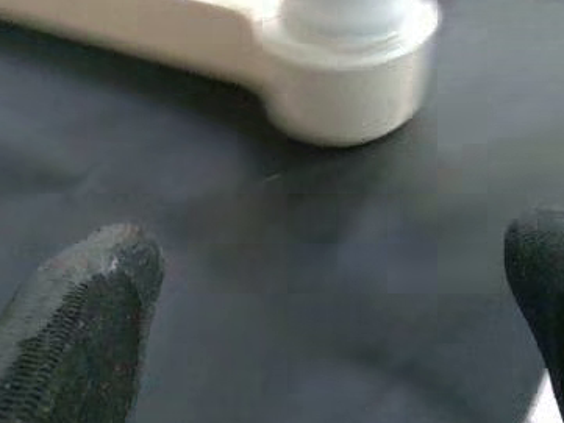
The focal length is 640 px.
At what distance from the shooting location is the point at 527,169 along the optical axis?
0.202 meters

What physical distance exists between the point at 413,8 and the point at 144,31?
106 mm

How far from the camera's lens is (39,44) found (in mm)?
256

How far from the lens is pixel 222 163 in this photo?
0.676 feet

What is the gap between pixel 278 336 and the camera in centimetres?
16.3

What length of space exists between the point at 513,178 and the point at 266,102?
0.290ft

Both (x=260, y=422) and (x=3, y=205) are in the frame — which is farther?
(x=3, y=205)

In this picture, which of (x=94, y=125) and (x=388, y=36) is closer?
(x=388, y=36)

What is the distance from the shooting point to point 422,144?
0.211 metres

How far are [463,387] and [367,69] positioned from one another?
91mm

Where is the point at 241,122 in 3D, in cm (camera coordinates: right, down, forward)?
(-1.4, -3.1, 22.0)

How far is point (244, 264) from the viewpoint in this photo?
178 mm

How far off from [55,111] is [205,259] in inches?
3.55

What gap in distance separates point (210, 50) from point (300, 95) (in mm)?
50

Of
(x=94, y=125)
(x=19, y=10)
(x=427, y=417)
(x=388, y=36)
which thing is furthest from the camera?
(x=19, y=10)

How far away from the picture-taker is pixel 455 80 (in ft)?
0.773

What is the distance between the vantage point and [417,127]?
21.7 cm

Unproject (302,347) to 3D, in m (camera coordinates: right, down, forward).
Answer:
(0.005, 0.034, 0.160)

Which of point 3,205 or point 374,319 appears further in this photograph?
point 3,205

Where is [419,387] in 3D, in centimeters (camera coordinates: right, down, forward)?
(3.2, 4.2, 15.2)

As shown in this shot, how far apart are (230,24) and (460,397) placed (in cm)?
13.7

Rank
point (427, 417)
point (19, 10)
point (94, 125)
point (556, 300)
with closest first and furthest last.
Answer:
point (556, 300) → point (427, 417) → point (94, 125) → point (19, 10)

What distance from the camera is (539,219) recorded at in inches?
3.73
